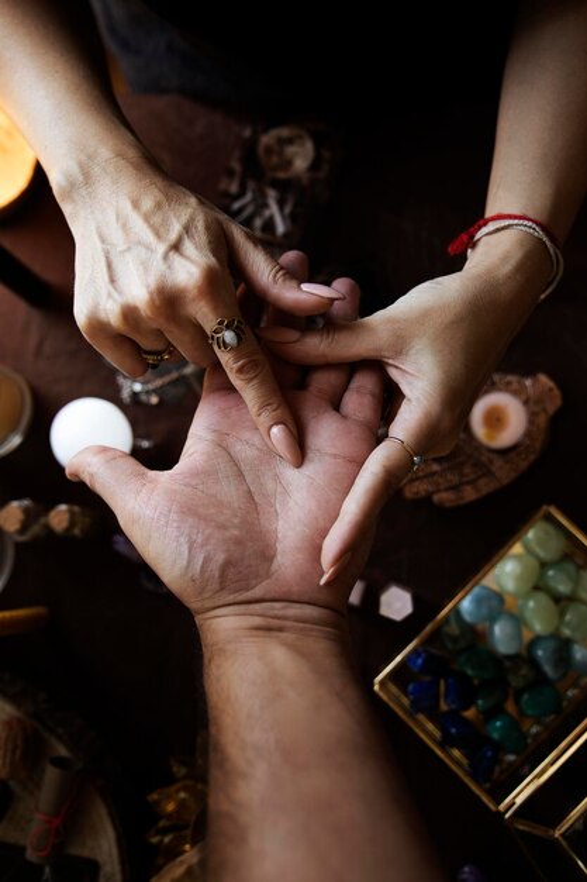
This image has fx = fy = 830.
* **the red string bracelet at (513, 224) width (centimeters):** 6
